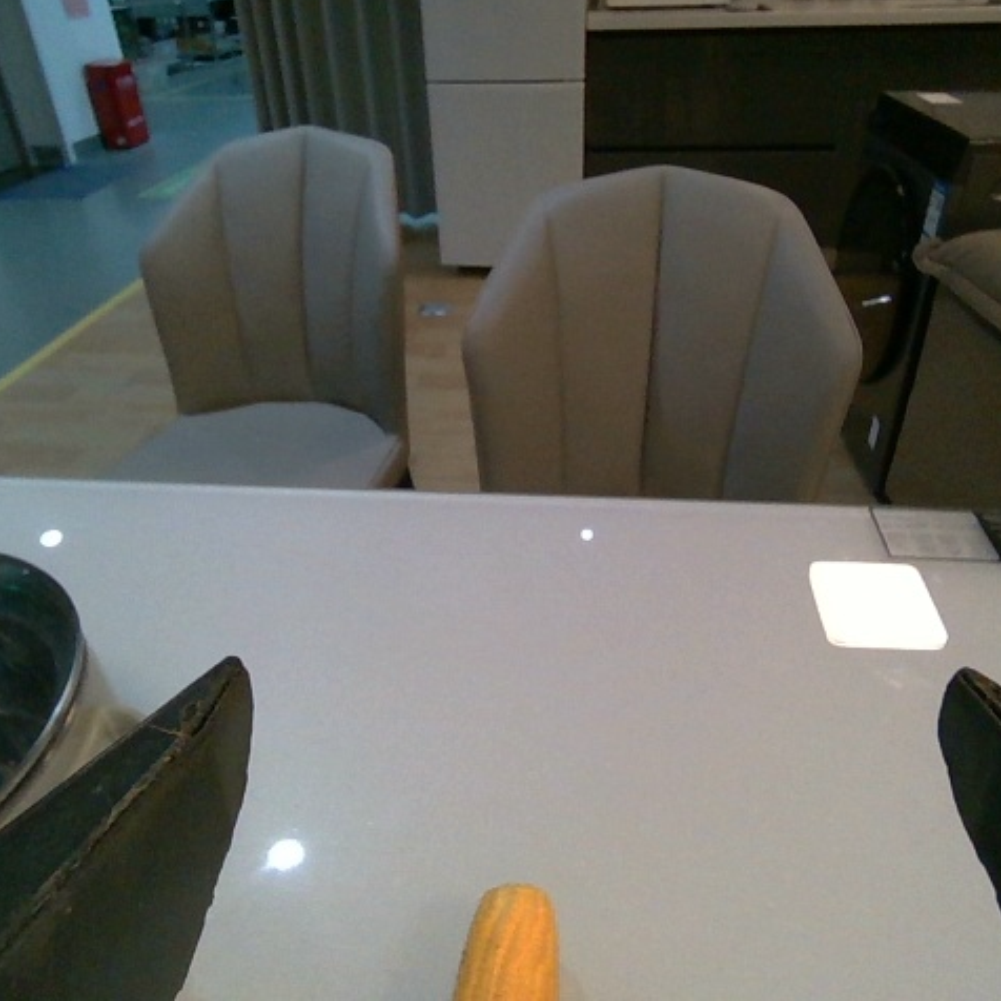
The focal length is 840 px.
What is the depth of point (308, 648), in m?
0.625
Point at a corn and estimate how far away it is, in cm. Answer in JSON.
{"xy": [507, 945], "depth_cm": 36.7}
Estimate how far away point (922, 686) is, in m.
0.591
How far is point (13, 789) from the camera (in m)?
0.333
